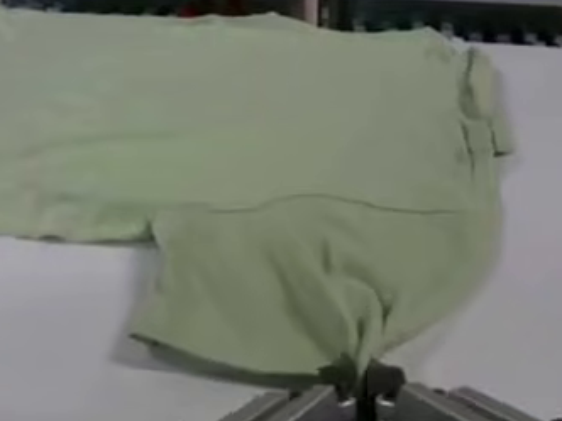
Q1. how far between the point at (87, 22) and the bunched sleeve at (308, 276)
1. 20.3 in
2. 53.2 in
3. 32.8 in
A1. 1

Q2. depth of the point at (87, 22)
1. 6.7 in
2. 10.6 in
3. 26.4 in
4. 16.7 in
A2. 3

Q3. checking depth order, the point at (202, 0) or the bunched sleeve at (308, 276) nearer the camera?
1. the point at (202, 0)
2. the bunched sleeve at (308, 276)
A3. 2

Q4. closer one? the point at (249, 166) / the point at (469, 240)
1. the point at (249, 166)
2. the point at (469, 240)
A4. 2

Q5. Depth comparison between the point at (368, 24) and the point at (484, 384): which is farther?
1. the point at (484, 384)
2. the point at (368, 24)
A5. 2

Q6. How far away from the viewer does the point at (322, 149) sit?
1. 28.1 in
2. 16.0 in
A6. 2

